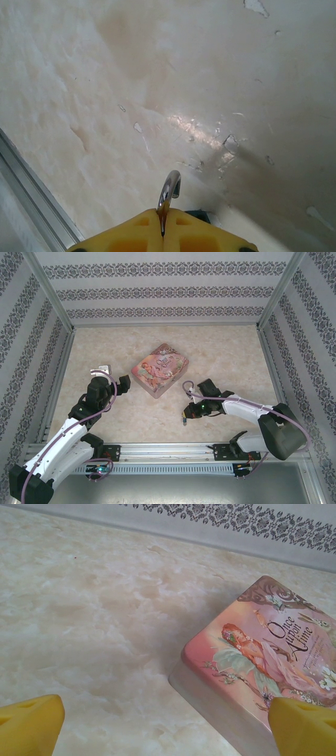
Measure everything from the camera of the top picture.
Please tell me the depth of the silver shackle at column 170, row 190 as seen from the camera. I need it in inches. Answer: Approximately 3.6 inches.
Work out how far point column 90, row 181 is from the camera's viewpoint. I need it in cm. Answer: Approximately 17.4 centimeters.
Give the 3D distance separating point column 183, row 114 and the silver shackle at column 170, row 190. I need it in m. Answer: Approximately 0.038 meters.
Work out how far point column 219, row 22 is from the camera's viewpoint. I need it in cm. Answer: Approximately 9.7 centimeters.
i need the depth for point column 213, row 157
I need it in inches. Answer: Approximately 4.2 inches.
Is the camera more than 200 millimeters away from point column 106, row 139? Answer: No.
